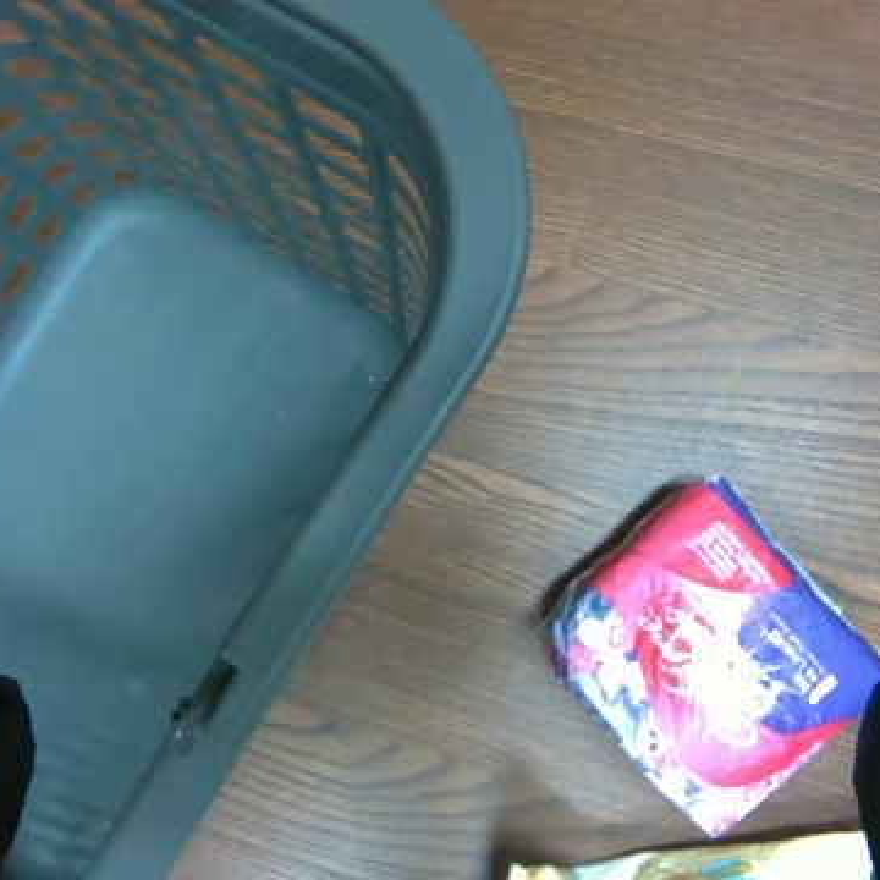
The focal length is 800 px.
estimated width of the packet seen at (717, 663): 12.0 cm.
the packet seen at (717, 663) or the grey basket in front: The packet.
